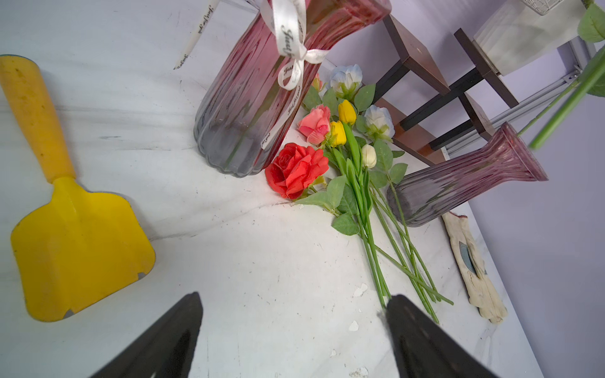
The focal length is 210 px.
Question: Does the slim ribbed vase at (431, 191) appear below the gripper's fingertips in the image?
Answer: no

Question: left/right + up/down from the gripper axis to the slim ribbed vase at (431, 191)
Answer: 9.8 in right / 3.8 in down

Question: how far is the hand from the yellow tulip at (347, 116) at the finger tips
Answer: 15.2 in

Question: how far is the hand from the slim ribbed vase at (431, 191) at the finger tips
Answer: 15.3 in

